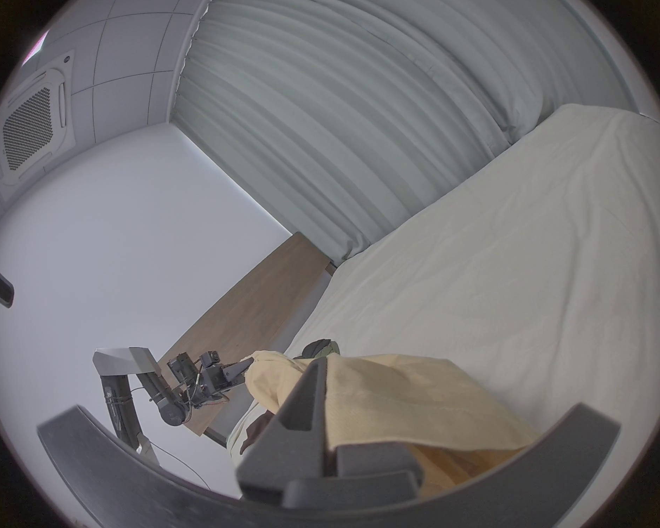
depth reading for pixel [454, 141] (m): 0.76
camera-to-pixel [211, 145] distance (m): 1.31
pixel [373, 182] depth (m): 1.09
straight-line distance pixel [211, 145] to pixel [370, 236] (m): 1.65
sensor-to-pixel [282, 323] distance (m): 1.10
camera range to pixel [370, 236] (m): 1.33
